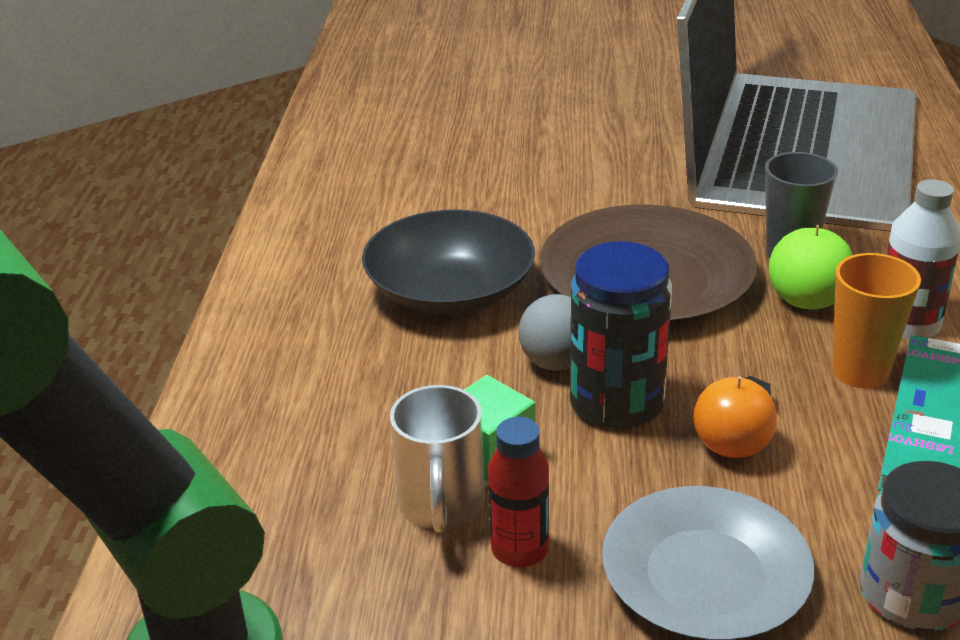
(1) Does the bowl seen at [448, 260] lie beyond 3 feet of the camera? Yes or no?
Solution: Yes
(2) The mug seen at [440, 460] — depth in feet? Answer in a sentence.
Solution: I'd say 3 feet.
(3) Depth estimate for the cup seen at [870, 316], please. Report lengths in feet. Tell me briefly.
Solution: Around 3 feet.
